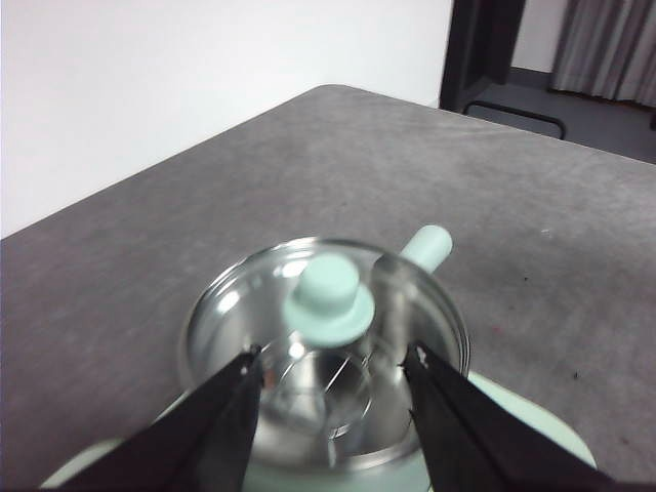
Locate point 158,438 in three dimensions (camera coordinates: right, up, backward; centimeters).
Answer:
(-3.0, -3.3, -7.9)

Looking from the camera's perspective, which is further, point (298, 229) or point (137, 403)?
point (298, 229)

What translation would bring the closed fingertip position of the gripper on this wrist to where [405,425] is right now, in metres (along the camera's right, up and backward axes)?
(0.041, -0.079, -0.158)

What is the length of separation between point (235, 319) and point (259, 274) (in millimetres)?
33

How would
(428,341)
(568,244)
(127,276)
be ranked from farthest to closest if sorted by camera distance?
(568,244) > (127,276) > (428,341)

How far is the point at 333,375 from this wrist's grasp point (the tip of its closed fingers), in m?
0.189

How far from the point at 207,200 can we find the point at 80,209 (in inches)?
6.20

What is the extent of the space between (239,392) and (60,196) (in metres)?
0.602

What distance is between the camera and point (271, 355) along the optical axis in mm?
297

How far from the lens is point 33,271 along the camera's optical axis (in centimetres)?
50.8

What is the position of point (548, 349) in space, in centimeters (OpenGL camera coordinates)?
(19.9, -9.6, -43.7)

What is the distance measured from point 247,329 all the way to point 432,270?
15.0 centimetres

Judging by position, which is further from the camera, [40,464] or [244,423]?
[40,464]

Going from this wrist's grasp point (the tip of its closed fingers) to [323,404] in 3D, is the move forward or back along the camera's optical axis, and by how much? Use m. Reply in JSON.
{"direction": "forward", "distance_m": 0.167}

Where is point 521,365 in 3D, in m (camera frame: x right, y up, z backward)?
(0.167, -0.107, -0.422)

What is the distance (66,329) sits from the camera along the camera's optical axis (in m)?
0.444

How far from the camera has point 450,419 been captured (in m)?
0.087

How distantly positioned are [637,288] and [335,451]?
16.06 inches

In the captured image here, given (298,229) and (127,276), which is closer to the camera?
(127,276)

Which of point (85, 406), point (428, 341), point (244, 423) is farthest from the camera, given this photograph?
point (85, 406)

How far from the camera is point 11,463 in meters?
0.342

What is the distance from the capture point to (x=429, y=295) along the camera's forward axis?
29.2 centimetres

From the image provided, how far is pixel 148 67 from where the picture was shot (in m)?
0.628

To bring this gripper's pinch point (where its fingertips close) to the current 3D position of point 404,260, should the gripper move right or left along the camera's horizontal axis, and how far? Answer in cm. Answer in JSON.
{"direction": "right", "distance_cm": 4.4}

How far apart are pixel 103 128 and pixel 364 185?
13.87 inches

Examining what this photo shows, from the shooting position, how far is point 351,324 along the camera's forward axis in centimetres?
24.0

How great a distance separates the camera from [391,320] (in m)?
0.308
